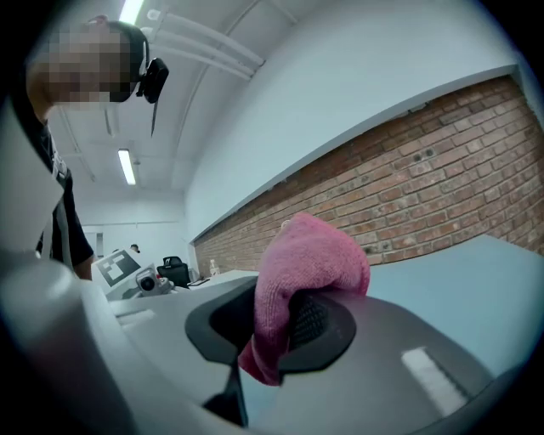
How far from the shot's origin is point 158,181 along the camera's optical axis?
291.5 centimetres

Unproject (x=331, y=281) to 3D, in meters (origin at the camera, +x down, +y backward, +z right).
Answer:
(0.044, -0.073, 0.037)

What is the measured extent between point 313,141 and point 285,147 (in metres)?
0.201

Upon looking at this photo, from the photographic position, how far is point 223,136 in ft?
4.849

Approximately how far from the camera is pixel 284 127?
2.509ft

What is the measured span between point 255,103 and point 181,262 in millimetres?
2221

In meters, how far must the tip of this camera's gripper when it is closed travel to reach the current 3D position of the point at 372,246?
0.675

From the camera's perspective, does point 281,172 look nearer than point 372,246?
No

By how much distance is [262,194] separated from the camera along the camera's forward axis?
3.729 ft

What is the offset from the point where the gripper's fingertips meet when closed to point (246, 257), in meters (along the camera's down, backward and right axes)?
(0.417, -1.238, -0.292)

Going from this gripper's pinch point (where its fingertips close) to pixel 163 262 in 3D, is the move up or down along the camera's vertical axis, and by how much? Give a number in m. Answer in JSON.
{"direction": "down", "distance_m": 0.687}

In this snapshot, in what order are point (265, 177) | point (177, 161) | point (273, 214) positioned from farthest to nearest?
point (177, 161), point (273, 214), point (265, 177)

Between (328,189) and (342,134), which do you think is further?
(328,189)

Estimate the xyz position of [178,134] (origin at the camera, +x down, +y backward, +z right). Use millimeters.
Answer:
(-1512, -1873, -1812)

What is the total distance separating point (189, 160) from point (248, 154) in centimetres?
248.2

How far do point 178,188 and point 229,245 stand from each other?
3402 mm

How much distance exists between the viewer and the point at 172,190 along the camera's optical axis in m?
3.494

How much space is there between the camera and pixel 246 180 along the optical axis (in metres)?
1.081

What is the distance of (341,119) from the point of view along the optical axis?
506 mm

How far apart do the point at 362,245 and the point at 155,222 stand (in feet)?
15.177

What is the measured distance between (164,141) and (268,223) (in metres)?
2.733

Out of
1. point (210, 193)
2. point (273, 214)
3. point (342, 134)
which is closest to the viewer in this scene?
point (342, 134)

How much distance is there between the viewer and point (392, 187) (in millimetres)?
475

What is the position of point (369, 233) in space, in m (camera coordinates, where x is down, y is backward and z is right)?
(0.097, -0.557, 0.479)

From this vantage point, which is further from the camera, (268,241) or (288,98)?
(268,241)

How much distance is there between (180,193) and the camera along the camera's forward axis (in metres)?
3.657

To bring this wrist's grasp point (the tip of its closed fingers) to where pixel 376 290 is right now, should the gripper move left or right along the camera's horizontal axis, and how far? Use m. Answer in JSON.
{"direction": "right", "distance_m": 0.362}
